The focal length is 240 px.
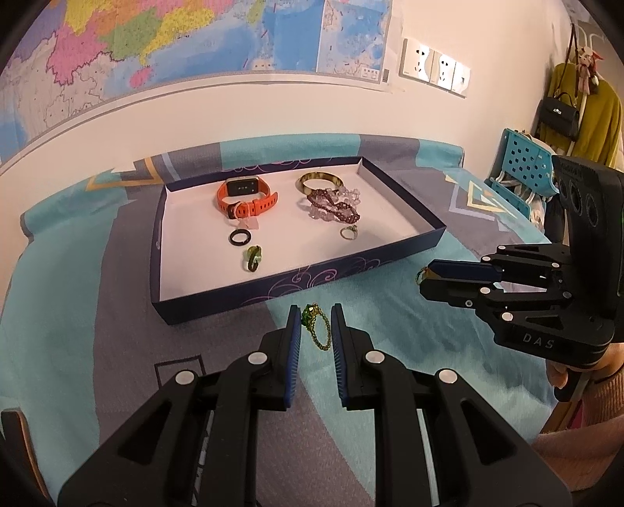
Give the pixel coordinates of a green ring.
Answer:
[252, 258]

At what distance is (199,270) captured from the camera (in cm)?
20.3

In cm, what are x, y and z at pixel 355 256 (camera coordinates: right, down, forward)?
(3.5, 0.4, 19.8)

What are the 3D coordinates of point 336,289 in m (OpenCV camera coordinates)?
(0.020, 0.034, 0.208)

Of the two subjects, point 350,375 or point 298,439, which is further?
point 298,439

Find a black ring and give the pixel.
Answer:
(239, 237)

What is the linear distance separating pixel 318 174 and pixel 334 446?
1.075 feet

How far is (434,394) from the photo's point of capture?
6.2 cm

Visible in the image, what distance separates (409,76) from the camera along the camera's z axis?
36.5 cm

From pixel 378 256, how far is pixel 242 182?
186 mm

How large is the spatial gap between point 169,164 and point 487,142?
89.1 centimetres

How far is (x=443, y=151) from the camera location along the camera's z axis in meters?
0.52

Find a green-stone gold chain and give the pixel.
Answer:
[316,326]

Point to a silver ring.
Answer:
(348, 233)

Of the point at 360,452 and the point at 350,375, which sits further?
the point at 360,452

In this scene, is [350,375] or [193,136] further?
[193,136]

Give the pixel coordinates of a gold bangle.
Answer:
[321, 183]

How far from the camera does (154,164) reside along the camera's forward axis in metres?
0.29

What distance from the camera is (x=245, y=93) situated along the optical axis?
29.8 centimetres

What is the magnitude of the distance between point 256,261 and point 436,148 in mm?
531

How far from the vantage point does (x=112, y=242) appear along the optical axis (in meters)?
0.21

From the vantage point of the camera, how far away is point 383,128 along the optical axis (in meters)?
0.44

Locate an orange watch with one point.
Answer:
(245, 196)
